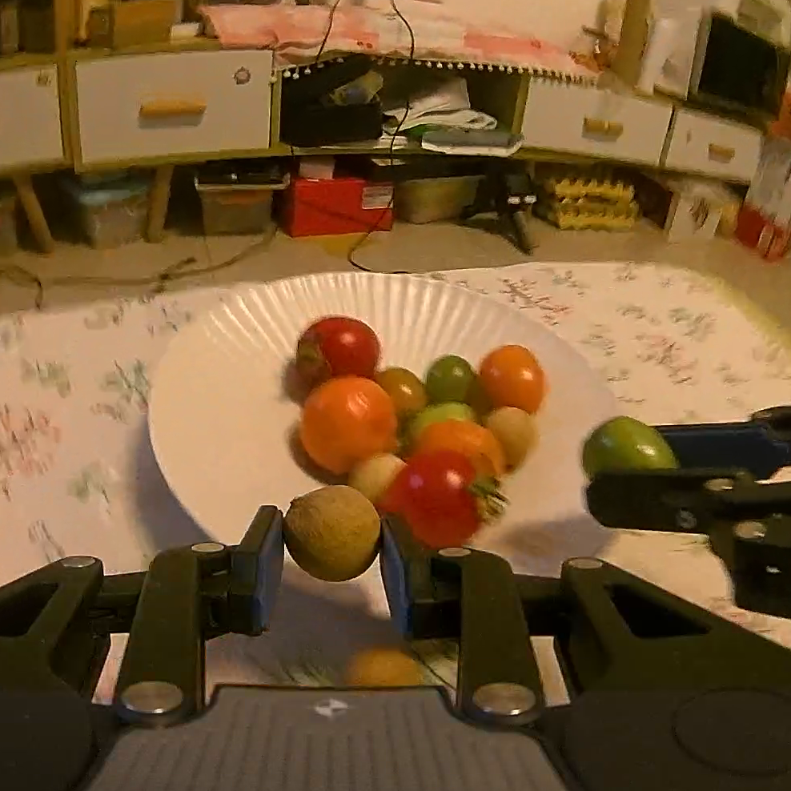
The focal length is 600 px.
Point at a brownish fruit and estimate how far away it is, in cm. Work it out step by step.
Location: (332, 532)
Endpoints: (329, 488), (338, 582)
Apparent size = √((338 − 329)² + (582 − 488)²) = 94 px
Actual size ≈ 2.3 cm
Distance = focal length × actual size / apparent size = 600 × 2.3 / 94 = 14.7 cm
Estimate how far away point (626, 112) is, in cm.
119.8
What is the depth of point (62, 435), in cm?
26.9
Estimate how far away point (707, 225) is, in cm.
145.6
